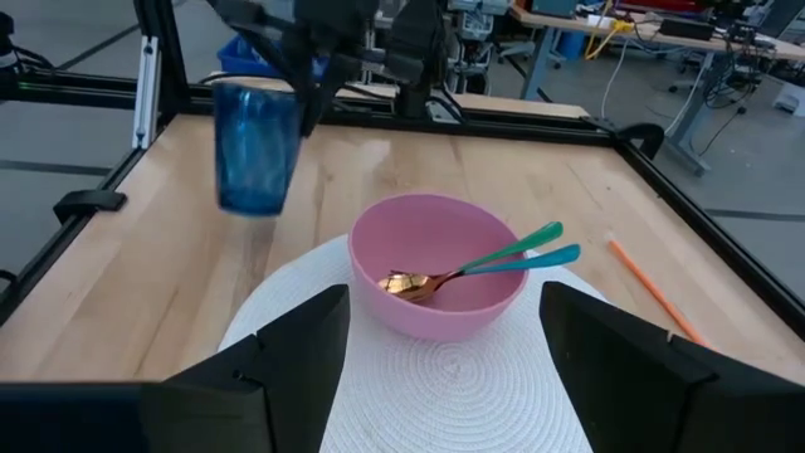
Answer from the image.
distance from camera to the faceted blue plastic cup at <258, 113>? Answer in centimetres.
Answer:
35.1cm
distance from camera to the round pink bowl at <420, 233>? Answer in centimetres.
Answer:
40.2cm
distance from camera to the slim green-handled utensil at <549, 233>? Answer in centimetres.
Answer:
33.6cm
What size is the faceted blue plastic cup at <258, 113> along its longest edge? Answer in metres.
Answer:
0.114m
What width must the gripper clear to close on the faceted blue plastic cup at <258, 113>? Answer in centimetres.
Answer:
7.3cm
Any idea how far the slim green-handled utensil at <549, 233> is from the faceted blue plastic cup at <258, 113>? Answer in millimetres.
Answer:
267mm
